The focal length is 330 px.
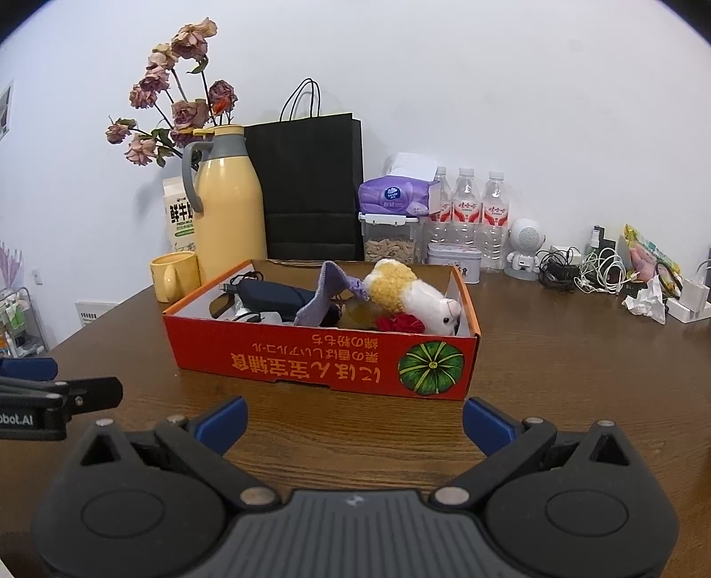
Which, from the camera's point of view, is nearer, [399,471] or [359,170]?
[399,471]

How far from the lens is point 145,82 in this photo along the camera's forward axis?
406mm

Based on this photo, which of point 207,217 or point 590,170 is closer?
point 207,217

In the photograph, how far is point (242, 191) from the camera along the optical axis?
0.526 m

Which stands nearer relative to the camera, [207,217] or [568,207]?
[207,217]

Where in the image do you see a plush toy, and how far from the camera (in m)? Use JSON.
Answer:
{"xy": [413, 294], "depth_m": 0.355}

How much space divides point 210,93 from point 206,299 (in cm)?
43.2

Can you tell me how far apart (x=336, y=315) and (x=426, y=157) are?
39.3 centimetres

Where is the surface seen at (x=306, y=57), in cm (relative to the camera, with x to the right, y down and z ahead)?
(-11.7, -61.4, 58.2)

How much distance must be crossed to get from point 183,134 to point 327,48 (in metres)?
0.382

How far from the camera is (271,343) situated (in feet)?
0.998

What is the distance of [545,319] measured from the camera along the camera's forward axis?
0.467 m

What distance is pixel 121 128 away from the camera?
528 mm

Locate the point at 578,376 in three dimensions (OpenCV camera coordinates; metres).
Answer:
(0.261, 0.065, 0.322)

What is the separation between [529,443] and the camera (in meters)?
0.073

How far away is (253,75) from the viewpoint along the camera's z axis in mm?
615

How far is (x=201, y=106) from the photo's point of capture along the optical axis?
493mm

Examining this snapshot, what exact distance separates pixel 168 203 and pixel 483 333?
0.655 m
